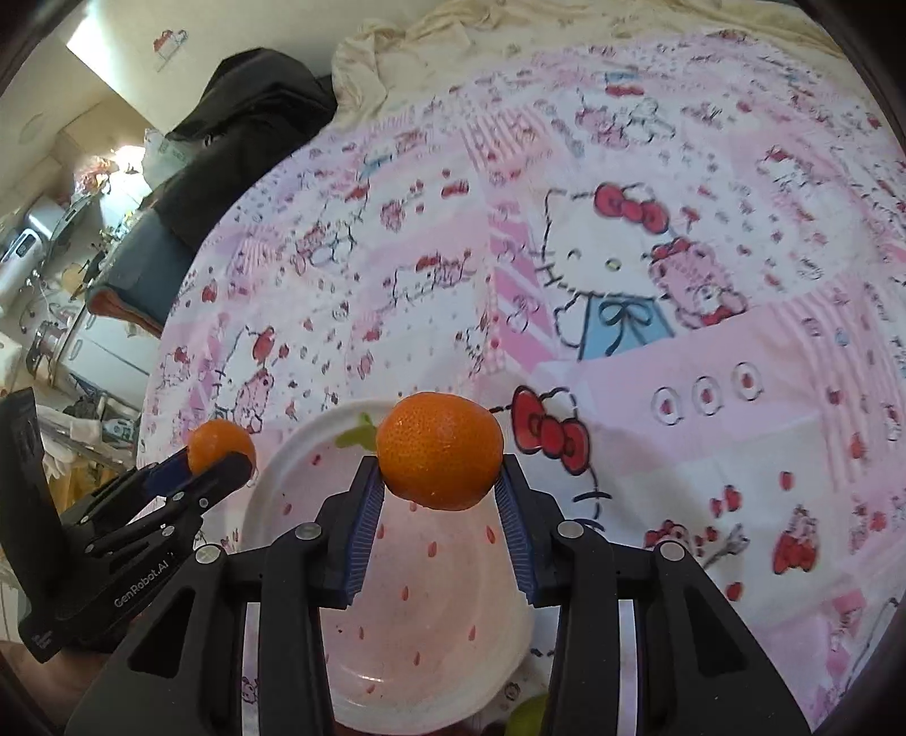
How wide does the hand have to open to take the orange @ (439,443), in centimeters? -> Edge to edge, the orange @ (439,443) spans 4.0 centimeters.
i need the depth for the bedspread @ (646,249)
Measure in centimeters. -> From the viewpoint of this photo, the bedspread @ (646,249) is 16.6 centimeters away.
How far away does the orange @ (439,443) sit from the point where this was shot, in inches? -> Seen from the camera, the orange @ (439,443) lies at a depth of 3.9 inches.
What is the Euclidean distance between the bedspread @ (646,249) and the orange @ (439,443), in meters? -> The Euclidean distance from the bedspread @ (646,249) to the orange @ (439,443) measures 0.165 meters.
